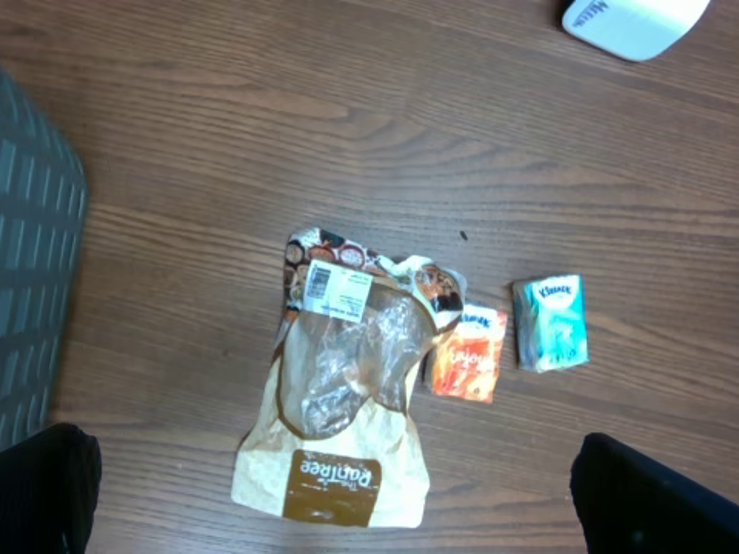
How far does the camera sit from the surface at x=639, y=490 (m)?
The camera is 0.080m from the surface at x=639, y=490.
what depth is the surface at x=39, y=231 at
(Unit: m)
It's about 0.284m away.
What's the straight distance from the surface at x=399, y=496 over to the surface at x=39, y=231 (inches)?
About 12.3in apart.
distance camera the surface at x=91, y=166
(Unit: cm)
The depth is 37.5cm.
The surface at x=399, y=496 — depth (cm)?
It's about 38.7cm away.
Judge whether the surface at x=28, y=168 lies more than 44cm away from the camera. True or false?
False.
